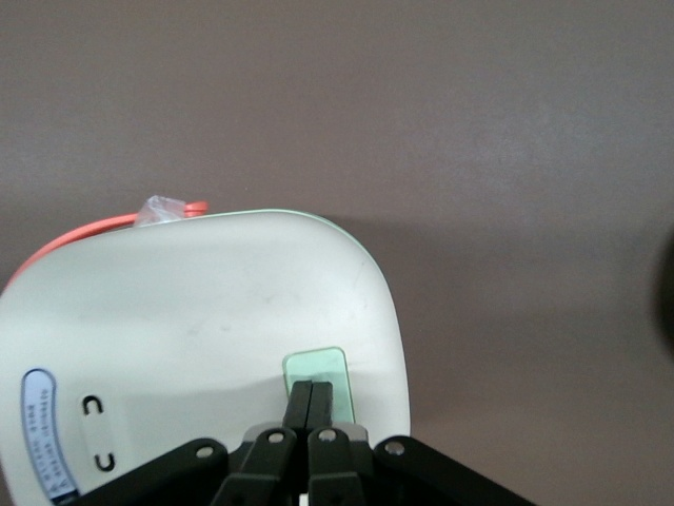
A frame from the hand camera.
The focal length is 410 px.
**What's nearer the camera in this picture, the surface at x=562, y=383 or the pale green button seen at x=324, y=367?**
the pale green button seen at x=324, y=367

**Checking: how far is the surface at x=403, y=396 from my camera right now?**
approx. 167 millimetres

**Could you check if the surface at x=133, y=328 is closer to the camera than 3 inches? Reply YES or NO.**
NO

